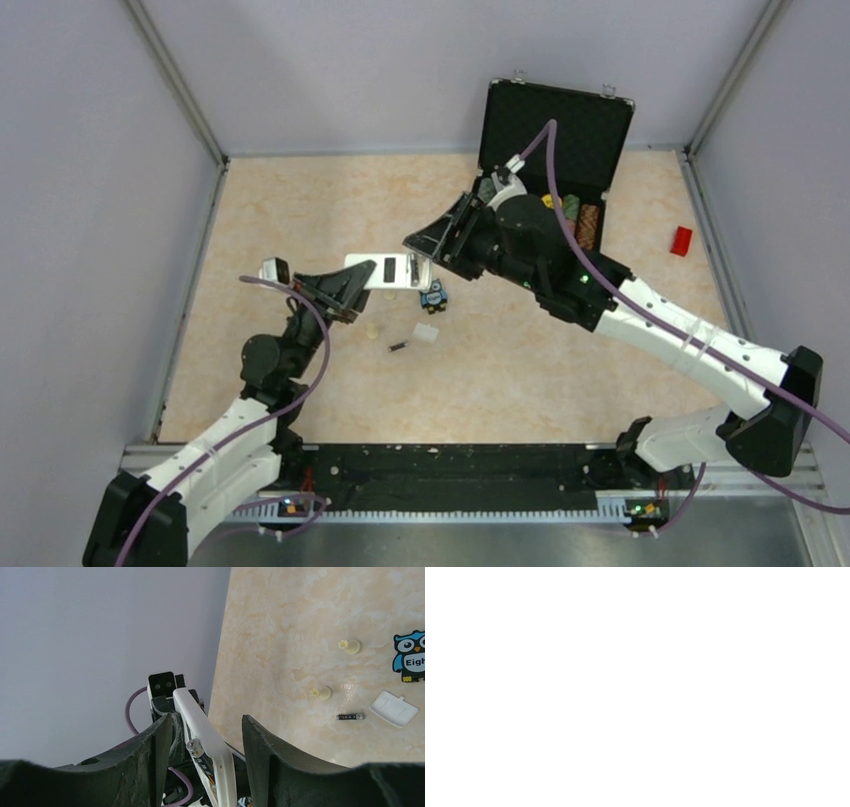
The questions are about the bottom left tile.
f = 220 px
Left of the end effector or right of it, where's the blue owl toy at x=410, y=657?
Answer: Right.
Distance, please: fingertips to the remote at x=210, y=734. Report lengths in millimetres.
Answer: 15 mm.
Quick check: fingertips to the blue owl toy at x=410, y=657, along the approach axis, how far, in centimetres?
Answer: 13.9 cm.
